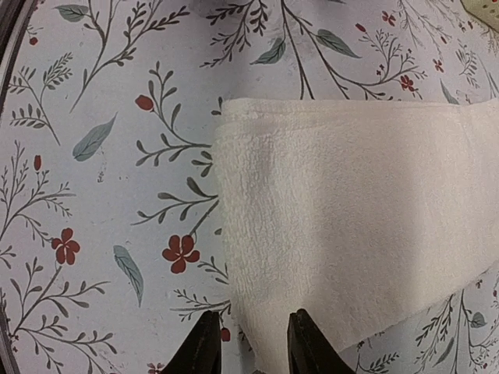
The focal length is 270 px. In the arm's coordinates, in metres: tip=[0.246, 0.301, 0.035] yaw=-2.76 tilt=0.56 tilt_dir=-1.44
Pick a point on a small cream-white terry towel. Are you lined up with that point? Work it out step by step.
Small cream-white terry towel: at (361, 204)
Spot straight below the gripper: (246, 302)
Offset right in the picture ≈ 0.061 m
Offset up in the picture ≈ 0.044 m
Picture right, in the arm's axes = (cos(yaw), sin(yaw)) = (cos(-2.76), sin(-2.76)) = (-0.928, -0.372)
Picture up, in the arm's axes = (-sin(yaw), cos(yaw)) = (0.372, -0.928)
Move = offset right × picture right + offset up × picture up = 0.061 × (-0.928, -0.372) + 0.044 × (0.372, -0.928) = (-0.040, -0.064) m
New position = tip + move = (0.246, 0.301) + (-0.040, -0.064) = (0.206, 0.237) m
Distance to move = √((-0.040)² + (-0.064)²) = 0.075 m
Lined up (within 0.02 m)? 0.075 ≥ 0.02, so no
